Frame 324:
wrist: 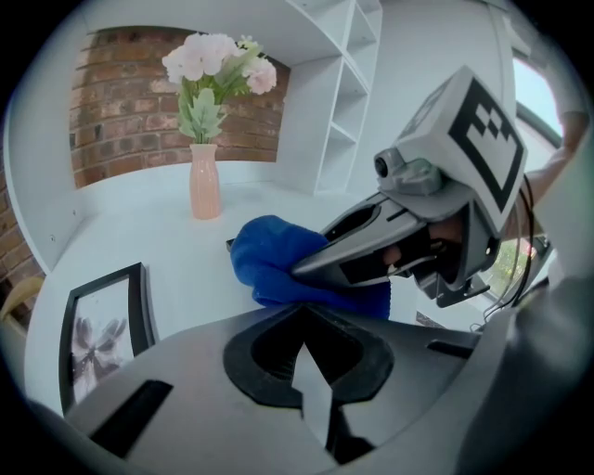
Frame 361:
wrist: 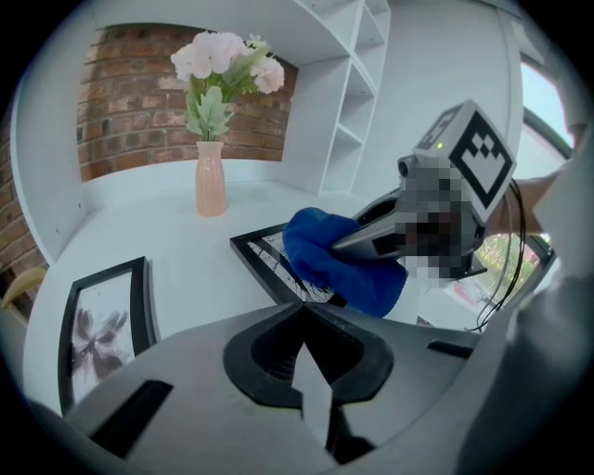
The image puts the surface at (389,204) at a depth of 14.2 centimeters.
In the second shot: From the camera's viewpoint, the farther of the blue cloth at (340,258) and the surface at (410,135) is the surface at (410,135).
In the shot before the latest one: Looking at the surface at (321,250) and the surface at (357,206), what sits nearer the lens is the surface at (321,250).
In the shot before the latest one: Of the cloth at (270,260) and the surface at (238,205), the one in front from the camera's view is the cloth at (270,260).
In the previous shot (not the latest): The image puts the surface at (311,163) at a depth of 45.5 centimeters.
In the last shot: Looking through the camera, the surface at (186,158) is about 35.7 centimeters away.
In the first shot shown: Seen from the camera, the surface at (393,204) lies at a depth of 8.2 centimeters.
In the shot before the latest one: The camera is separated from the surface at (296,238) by 11.8 centimeters.
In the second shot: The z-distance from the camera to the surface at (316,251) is 15.1 centimeters.
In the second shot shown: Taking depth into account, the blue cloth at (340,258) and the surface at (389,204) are 8.4 centimeters apart.
